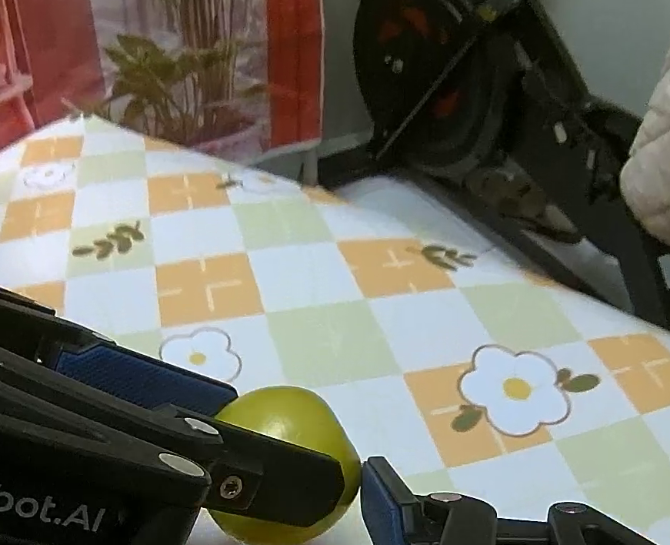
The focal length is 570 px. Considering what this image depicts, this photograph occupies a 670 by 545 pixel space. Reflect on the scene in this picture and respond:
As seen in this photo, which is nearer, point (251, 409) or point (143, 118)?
point (251, 409)

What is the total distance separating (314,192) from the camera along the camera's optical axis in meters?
0.407

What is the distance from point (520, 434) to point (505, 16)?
874mm

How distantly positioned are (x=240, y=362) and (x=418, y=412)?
8.9cm

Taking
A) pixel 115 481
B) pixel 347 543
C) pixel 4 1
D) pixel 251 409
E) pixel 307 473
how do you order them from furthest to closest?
pixel 4 1 > pixel 347 543 > pixel 251 409 > pixel 307 473 > pixel 115 481

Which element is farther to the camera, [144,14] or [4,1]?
[144,14]

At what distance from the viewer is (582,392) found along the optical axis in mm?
264

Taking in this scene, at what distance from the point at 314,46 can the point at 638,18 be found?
25.80 inches

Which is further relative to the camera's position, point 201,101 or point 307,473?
point 201,101

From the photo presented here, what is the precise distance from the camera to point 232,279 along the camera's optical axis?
320 millimetres

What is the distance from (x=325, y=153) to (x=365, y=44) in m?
0.278

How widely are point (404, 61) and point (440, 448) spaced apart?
106.5 centimetres

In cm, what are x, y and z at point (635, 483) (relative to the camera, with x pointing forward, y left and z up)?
(22.2, -13.9, -9.1)

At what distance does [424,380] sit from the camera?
0.878ft

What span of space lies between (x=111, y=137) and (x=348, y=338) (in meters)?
0.308

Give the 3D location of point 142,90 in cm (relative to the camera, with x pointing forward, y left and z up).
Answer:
(87.9, 31.0, 30.7)

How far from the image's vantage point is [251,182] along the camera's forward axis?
40.8 cm

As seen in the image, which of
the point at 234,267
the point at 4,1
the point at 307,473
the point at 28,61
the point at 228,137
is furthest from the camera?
the point at 228,137

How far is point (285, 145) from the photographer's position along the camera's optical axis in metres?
1.078

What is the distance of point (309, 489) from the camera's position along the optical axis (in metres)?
0.122

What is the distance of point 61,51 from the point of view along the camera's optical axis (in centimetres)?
76.2

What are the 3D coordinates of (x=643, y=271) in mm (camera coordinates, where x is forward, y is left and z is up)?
(862, -517, 14)

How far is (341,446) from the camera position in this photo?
0.461 ft
